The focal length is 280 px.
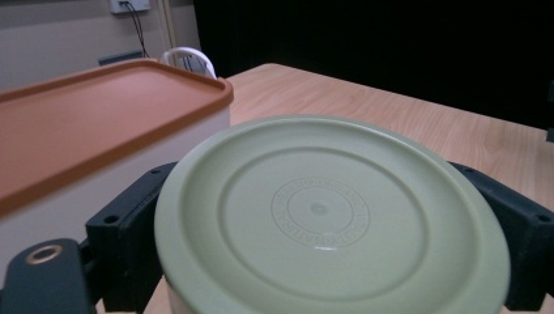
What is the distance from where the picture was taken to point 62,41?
1.183 m

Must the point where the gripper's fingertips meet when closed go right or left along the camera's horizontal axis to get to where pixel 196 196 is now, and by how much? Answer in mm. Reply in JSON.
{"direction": "left", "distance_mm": 31}

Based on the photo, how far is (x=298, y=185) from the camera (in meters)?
0.085

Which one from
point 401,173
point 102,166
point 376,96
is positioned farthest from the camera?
point 376,96

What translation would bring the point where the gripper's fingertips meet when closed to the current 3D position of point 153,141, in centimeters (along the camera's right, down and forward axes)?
(-11.8, -2.1, 13.5)

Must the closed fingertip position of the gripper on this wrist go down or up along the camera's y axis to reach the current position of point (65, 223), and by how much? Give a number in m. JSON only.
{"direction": "down", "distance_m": 0.043}

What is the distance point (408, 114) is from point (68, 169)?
21.86 inches

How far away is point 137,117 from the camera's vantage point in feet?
0.887

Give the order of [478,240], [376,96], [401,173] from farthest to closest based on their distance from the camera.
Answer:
[376,96] > [401,173] > [478,240]

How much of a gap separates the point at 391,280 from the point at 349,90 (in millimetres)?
641

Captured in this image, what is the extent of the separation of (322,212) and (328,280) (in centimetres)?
1.9

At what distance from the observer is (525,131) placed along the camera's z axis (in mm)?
512

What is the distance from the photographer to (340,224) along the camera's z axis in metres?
0.075

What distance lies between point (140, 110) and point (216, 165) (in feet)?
0.781

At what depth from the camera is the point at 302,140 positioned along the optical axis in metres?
0.096

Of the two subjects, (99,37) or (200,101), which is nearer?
(200,101)

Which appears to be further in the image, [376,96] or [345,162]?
[376,96]

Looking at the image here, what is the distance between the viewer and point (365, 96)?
63.7cm

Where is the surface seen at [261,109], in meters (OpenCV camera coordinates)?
(-0.031, -0.096, 0.570)

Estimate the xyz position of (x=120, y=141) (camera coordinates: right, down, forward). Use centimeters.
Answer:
(-12.7, -1.3, 23.0)

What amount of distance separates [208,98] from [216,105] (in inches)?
0.43

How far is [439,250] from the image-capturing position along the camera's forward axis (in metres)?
0.066

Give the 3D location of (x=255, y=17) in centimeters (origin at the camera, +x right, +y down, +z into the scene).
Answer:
(-10.5, -67.1, 135.9)

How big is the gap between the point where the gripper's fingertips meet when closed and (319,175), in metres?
0.026

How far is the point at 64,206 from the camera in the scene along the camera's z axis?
0.208 m

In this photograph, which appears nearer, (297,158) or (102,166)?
(297,158)
